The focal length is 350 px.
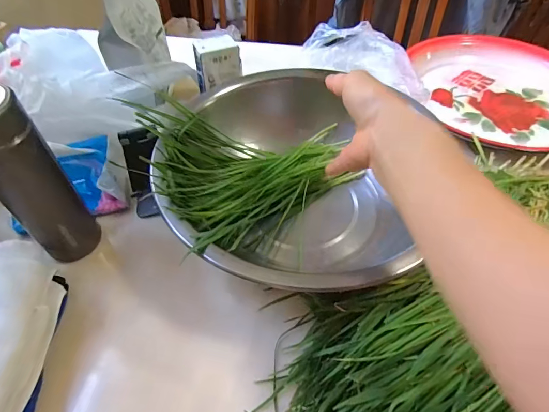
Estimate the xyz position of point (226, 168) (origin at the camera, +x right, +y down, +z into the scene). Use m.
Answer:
(-0.061, -0.047, 0.452)

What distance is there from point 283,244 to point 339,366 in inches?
6.74

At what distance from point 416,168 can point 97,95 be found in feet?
1.337

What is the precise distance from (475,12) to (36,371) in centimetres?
128.7

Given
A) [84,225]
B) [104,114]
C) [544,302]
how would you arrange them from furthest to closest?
[104,114], [84,225], [544,302]

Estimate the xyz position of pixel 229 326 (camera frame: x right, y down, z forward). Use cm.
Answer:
(-4.8, 13.0, 37.4)

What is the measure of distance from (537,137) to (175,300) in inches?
22.78

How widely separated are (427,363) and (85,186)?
438 mm

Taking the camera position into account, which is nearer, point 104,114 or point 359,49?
point 104,114

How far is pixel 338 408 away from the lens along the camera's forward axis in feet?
0.962

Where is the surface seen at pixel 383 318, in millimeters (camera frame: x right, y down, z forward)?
(99, 103, 321)

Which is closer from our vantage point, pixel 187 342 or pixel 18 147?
pixel 18 147

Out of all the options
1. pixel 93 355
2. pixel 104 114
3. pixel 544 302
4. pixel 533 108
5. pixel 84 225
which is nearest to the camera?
pixel 544 302

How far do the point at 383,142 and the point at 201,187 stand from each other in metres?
0.214

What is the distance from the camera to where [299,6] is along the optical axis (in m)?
1.331

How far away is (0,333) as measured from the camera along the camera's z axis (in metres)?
0.302

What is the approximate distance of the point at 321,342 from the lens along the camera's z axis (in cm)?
33.2

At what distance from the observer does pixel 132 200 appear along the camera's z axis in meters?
0.459

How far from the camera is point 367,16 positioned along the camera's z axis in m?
1.119

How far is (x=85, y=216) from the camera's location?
41.3cm

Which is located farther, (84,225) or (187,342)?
(84,225)

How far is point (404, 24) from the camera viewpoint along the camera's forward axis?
1119 mm

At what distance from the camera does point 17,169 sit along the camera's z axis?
1.084 ft
